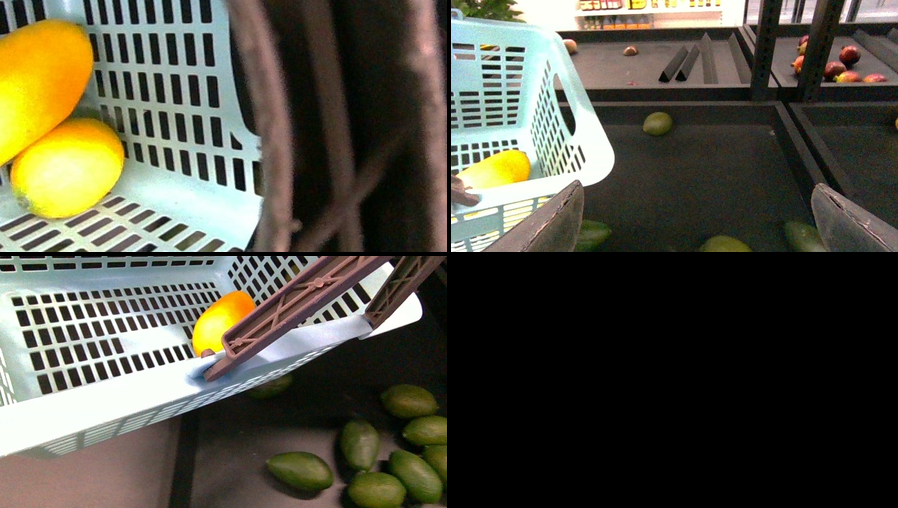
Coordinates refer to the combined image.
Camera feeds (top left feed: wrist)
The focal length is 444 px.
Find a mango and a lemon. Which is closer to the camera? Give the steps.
Mango: at (2, 117), depth: about 23.6 cm
Lemon: at (69, 167), depth: about 27.6 cm
Depths: 23.6 < 27.6
Answer: mango
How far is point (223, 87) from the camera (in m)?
0.271
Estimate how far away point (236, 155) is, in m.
0.281
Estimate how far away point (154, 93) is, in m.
0.300
